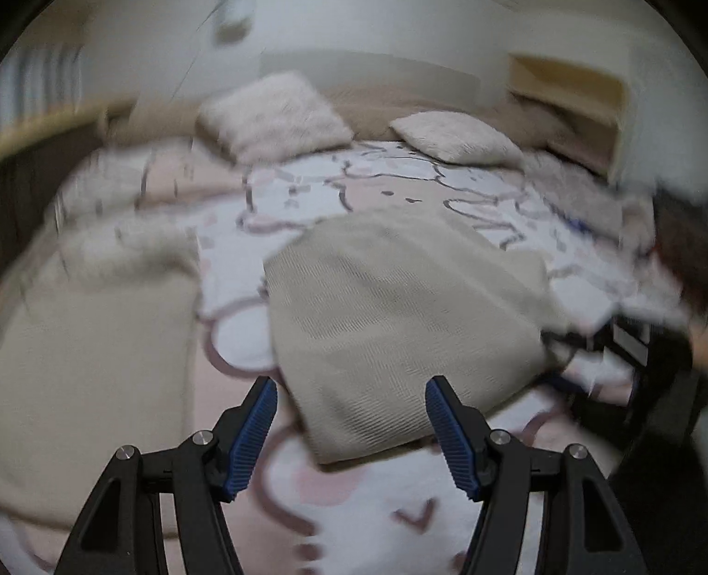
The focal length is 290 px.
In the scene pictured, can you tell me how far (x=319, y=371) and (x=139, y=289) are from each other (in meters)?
0.224

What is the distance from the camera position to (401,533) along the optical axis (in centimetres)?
11.4

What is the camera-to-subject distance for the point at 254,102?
0.660 m

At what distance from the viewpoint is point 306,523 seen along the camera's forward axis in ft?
0.381

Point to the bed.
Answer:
[398,199]

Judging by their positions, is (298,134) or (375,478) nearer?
(375,478)

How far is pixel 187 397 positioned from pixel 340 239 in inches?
7.80

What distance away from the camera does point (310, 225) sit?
0.418 metres

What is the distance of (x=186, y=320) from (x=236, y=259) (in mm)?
132

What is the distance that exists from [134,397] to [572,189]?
102.9cm

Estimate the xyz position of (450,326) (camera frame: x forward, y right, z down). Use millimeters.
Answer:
(207, 74, 29)

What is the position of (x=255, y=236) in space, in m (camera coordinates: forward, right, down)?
(0.391, -0.142, -0.075)

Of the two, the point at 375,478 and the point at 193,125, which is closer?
the point at 375,478

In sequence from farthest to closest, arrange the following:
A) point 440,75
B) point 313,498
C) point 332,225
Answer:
point 440,75
point 332,225
point 313,498

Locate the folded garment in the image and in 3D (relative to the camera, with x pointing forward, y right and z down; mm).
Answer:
[398,324], at (212, 34, 28)

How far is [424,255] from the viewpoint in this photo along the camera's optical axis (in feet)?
0.829

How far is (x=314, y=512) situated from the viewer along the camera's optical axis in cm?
12.3

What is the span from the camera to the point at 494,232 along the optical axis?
0.435 meters

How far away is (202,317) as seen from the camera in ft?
0.834
